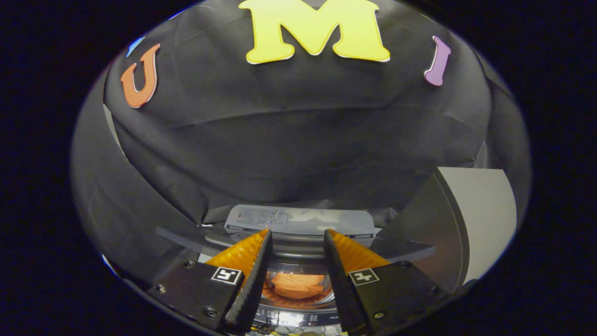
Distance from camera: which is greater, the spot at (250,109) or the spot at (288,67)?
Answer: The spot at (250,109).
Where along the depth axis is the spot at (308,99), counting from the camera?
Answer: 26.6 centimeters or so.
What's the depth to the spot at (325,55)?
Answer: The camera is 20.2 centimeters from the spot at (325,55).
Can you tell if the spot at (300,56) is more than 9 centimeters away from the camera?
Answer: yes
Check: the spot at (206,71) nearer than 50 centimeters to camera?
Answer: yes
